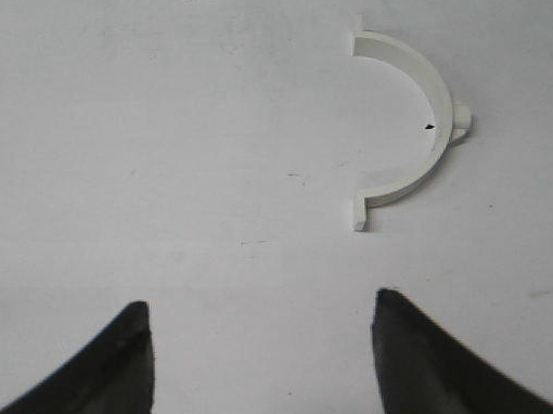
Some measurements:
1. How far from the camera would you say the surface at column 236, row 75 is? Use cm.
Approx. 38.0 centimeters.
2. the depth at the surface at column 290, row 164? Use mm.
Approx. 355 millimeters.
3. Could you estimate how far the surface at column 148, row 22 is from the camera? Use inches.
Approx. 15.7 inches.
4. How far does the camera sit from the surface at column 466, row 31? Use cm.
Approx. 38.2 centimeters.
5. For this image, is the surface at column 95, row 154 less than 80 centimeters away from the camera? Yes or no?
Yes.
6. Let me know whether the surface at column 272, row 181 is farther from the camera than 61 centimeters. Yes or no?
No.
